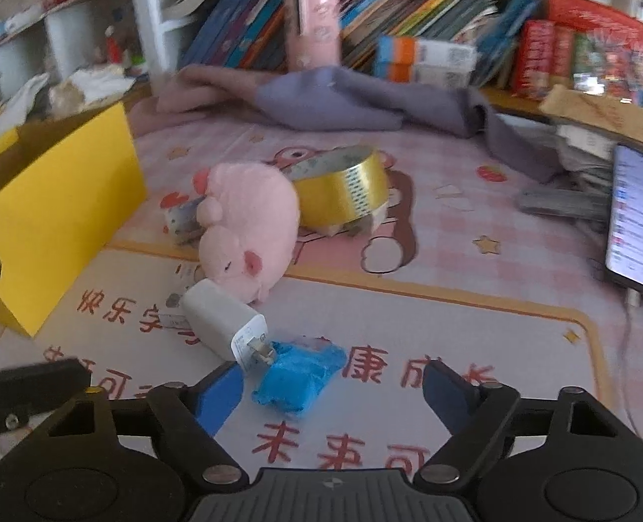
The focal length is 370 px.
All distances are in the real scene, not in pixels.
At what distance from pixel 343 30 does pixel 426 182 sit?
1.143 feet

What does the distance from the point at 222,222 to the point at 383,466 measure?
0.607 feet

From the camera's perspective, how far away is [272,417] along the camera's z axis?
20.3cm

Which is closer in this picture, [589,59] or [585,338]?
[585,338]

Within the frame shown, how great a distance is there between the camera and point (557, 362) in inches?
8.41

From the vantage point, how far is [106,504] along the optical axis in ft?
0.136

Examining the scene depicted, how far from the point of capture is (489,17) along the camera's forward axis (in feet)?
1.475

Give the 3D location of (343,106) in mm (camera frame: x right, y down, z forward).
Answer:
(28, -206, 464)

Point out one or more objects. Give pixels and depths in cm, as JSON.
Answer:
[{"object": "pink plush pig", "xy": [246, 226], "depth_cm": 24.4}, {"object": "phone", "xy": [639, 224], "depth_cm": 25.2}, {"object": "white charger plug", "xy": [221, 328], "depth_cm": 20.4}]

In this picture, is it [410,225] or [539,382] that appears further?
[410,225]

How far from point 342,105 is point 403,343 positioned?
0.348m

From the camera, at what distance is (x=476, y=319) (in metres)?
0.247

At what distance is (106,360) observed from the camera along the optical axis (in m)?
0.233

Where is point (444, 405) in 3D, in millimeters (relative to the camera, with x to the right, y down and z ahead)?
(39, 45, 106)

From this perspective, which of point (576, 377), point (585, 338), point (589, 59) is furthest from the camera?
point (589, 59)

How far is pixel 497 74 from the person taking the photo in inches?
20.31

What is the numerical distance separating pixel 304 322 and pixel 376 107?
1.140ft

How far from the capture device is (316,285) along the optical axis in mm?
280
